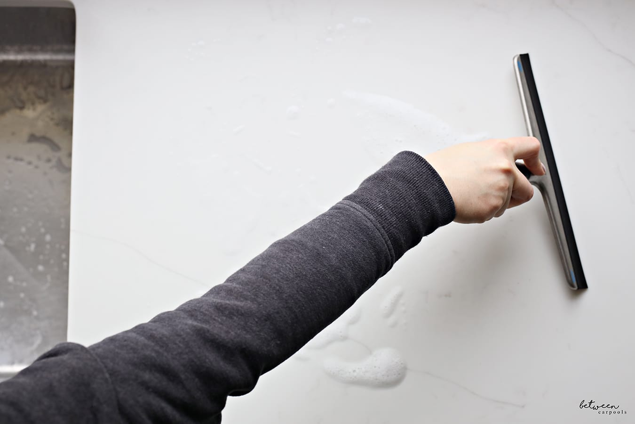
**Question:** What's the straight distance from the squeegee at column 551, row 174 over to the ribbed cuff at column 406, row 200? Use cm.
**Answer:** ~22.4 cm

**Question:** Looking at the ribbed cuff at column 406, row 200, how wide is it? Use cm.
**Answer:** ~7.8 cm

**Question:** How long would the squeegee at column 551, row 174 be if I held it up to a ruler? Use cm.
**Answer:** ~26.8 cm

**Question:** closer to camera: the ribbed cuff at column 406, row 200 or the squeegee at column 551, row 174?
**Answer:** the ribbed cuff

